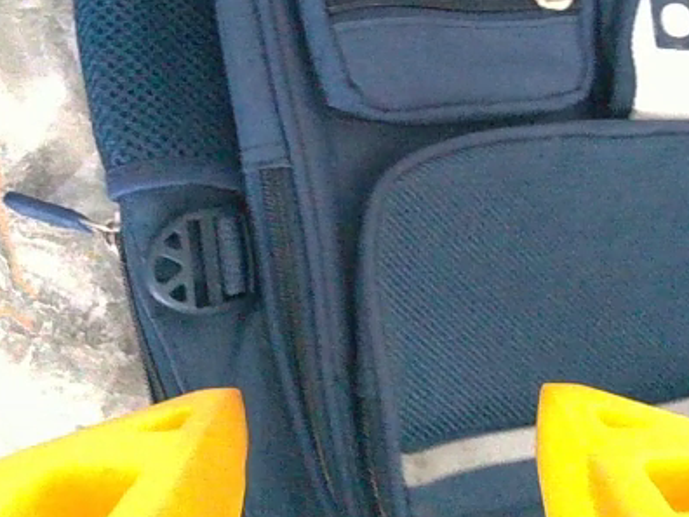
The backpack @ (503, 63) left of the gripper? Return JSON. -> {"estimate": false}
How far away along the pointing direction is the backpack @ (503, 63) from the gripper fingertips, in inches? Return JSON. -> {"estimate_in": 6.3}
